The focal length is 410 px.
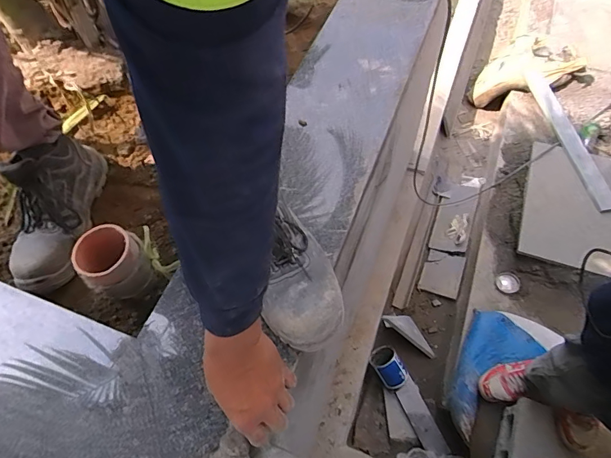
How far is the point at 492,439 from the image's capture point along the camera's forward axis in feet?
4.418

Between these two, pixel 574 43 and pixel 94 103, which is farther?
pixel 574 43

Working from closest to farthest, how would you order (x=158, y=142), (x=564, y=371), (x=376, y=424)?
(x=158, y=142), (x=564, y=371), (x=376, y=424)

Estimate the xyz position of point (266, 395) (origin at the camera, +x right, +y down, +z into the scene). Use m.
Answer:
(-0.041, 0.172, 0.428)

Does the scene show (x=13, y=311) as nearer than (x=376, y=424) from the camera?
Yes

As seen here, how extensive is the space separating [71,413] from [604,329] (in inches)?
34.19

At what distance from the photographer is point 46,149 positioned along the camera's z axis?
0.678 m

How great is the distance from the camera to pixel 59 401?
0.518 m

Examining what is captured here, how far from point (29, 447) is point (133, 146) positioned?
0.559 m

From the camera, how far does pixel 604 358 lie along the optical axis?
75.8 centimetres

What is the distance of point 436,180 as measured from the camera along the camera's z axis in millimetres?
2230

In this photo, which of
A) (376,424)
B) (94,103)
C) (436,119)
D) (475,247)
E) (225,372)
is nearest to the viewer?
(225,372)

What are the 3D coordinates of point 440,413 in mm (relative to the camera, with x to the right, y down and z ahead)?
(521, 710, 1591)

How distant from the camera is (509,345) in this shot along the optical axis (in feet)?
4.960

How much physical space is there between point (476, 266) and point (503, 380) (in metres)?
0.557

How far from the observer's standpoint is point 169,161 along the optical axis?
251mm

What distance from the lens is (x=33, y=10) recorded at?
33.07 inches

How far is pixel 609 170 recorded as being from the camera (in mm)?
2007

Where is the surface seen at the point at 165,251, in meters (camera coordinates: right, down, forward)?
(-0.245, 0.039, 0.725)

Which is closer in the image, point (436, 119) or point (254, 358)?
point (254, 358)

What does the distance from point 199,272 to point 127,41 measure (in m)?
0.173

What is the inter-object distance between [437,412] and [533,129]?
1.501m

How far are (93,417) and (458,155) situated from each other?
2220 mm
